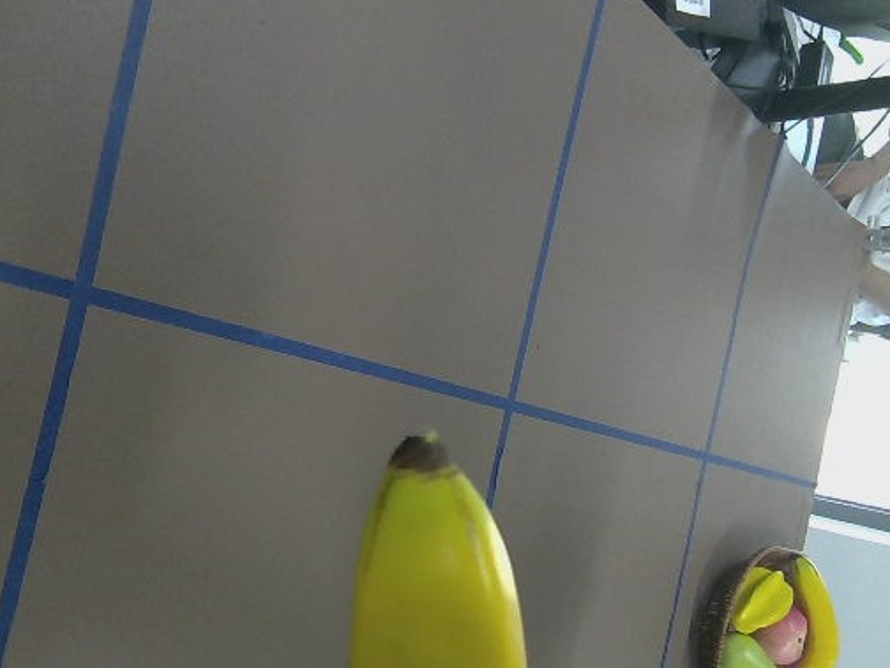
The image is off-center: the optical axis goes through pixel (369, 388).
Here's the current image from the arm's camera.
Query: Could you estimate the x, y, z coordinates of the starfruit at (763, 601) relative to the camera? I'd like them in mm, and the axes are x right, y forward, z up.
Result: (493, 1023, -266)
